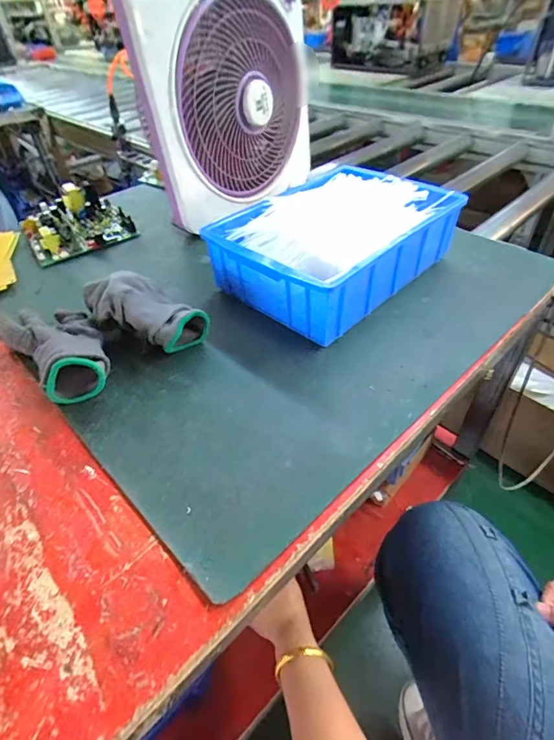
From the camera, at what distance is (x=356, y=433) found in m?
0.37

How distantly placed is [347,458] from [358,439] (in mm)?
22

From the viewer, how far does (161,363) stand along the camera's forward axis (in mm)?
447

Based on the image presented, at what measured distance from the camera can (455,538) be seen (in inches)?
17.14

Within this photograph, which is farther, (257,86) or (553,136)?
(553,136)

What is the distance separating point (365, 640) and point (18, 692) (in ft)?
2.57

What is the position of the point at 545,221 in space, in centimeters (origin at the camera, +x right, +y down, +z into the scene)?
(102.9, -56.7, 155.2)

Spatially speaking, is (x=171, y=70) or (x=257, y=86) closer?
(x=171, y=70)

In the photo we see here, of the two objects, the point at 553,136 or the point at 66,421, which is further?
the point at 553,136

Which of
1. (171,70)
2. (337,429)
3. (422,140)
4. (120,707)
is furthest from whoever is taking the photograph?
(422,140)

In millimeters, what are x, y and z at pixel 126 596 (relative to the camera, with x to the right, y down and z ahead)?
(-105, 158, 283)

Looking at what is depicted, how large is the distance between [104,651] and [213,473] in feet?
0.46

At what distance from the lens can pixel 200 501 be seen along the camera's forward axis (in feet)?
1.08

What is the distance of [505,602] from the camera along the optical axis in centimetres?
38.1

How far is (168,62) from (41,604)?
586mm

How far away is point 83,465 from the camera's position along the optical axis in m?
0.36

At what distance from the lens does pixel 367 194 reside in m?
0.59

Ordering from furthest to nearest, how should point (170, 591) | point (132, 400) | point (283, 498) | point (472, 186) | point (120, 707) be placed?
point (472, 186) → point (132, 400) → point (283, 498) → point (170, 591) → point (120, 707)

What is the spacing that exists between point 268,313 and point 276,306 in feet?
0.08

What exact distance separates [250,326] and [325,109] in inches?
53.84

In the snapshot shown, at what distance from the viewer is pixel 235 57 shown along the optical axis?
1.887 ft

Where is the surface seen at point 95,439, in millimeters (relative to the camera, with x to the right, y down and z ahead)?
(-171, 65, 380)

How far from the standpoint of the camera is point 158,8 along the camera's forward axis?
487 mm
